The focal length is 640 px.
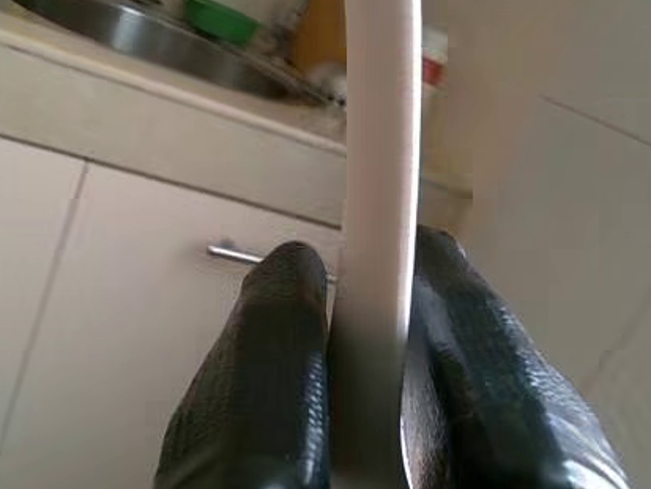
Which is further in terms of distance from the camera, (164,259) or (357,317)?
(164,259)

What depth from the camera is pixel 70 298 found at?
60.5 cm

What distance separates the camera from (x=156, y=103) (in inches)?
21.61

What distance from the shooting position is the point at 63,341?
2.042 feet

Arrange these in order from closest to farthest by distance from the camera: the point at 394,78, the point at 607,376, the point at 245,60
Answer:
the point at 394,78, the point at 607,376, the point at 245,60

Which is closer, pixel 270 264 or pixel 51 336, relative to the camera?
pixel 270 264

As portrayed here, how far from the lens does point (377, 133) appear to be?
0.068 m

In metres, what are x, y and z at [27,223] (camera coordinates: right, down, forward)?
(-0.266, -0.019, 0.559)

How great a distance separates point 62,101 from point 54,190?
81 mm

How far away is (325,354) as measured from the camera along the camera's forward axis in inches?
2.67

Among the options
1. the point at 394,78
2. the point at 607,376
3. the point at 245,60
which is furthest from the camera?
the point at 245,60

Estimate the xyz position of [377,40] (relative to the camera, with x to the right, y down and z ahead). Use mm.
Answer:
(5, -21, 67)

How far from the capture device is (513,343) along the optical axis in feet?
0.212

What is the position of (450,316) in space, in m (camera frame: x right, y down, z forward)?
(0.013, 0.007, 0.067)

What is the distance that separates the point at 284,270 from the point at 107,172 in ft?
1.726

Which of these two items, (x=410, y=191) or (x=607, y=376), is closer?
(x=410, y=191)

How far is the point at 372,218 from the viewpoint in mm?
69

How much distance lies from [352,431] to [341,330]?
1.2cm

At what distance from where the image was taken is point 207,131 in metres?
0.577

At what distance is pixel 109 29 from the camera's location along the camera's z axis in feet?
2.950

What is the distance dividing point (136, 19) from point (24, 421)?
0.572 meters

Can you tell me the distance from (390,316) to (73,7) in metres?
0.936
